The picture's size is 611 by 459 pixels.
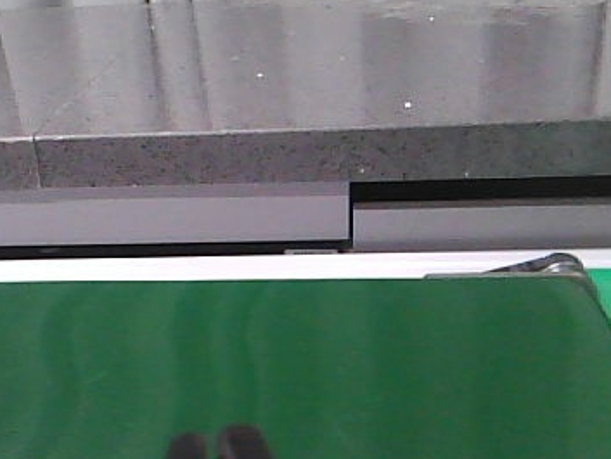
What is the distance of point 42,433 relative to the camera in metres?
0.32

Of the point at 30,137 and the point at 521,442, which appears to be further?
the point at 30,137

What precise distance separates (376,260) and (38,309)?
0.895ft

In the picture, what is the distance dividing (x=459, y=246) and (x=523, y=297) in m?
0.22

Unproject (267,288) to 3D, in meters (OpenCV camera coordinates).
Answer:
(-0.019, 0.029, 0.423)

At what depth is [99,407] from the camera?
0.33 m

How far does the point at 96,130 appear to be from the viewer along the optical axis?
59.6cm

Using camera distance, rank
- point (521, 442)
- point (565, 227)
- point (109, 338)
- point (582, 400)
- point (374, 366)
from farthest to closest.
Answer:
1. point (565, 227)
2. point (109, 338)
3. point (374, 366)
4. point (582, 400)
5. point (521, 442)

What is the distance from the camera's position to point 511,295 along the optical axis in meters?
0.41

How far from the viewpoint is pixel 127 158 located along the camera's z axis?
0.59 m

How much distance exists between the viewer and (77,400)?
1.105ft

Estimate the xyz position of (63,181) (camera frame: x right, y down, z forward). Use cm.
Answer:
(-17.2, -3.5, 59.3)

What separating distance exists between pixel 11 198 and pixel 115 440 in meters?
0.35

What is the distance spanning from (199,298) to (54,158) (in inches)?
8.97

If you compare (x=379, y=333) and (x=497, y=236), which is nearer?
(x=379, y=333)

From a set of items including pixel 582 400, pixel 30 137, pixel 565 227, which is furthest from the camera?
pixel 565 227

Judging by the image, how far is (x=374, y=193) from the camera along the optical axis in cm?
62.0

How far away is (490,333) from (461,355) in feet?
0.08

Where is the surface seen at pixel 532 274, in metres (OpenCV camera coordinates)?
(0.109, 0.022, 0.432)

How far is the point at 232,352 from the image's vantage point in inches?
14.61

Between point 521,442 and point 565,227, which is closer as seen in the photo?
point 521,442

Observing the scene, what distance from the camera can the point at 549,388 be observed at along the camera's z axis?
344 mm

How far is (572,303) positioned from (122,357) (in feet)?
0.67
